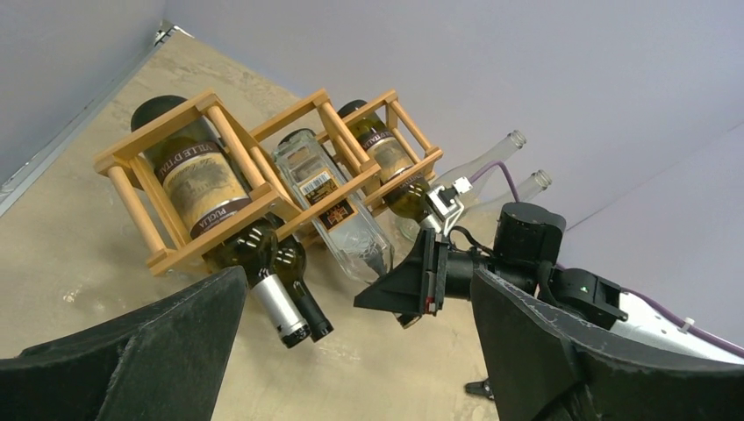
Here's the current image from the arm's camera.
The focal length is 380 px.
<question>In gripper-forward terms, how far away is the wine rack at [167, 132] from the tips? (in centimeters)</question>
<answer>Roughly 21.6 centimeters</answer>
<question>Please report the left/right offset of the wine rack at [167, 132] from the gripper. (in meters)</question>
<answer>Left: 0.194 meters</answer>
